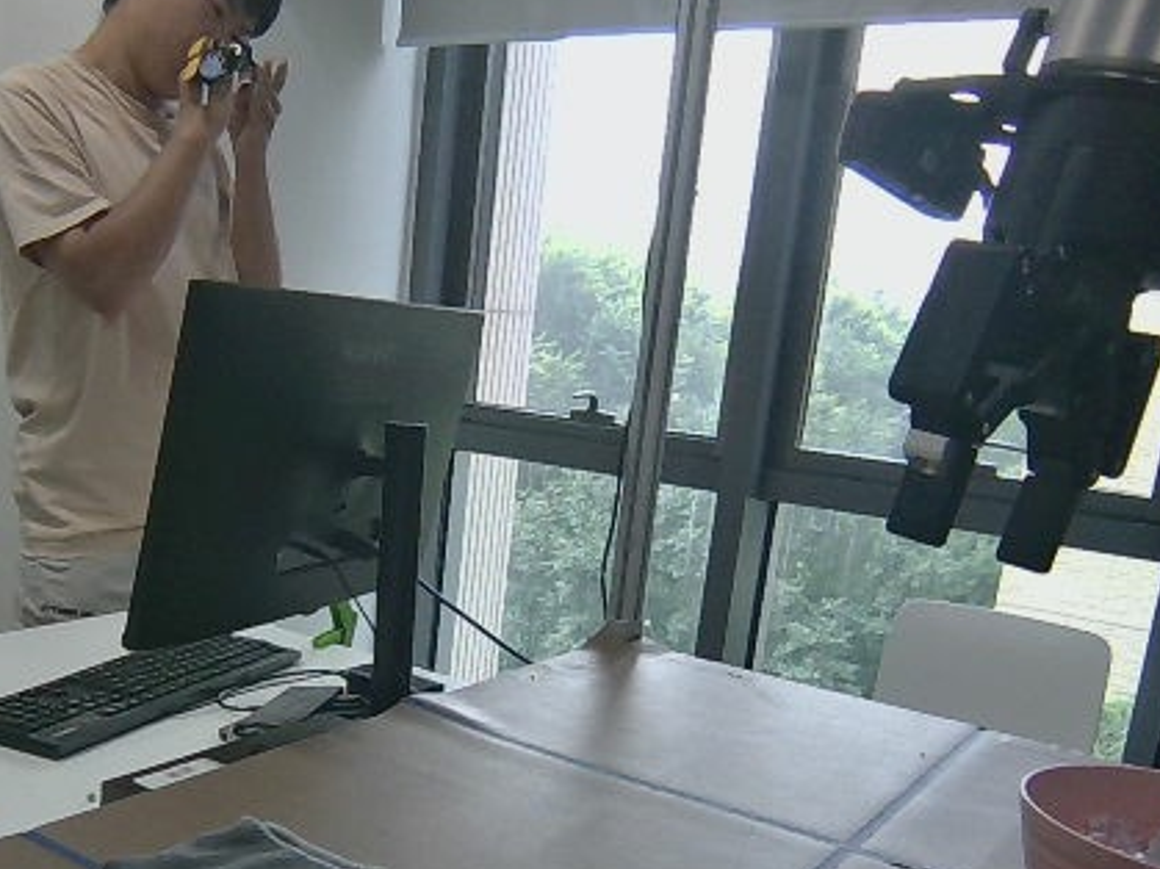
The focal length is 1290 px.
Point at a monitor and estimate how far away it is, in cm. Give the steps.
Position in the image: (264, 524)
Edges: (279, 617), (339, 296)
Span in the image = √((339 − 279)² + (617 − 296)²) = 327 px
Physical span ≈ 31.4 cm
Distance from the camera = focal length × physical span ÷ span in the image = 1290 × 31.4 ÷ 327 = 123.9 cm
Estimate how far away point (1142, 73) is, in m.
0.43
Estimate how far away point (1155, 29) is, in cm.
43.3
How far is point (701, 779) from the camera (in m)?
1.03
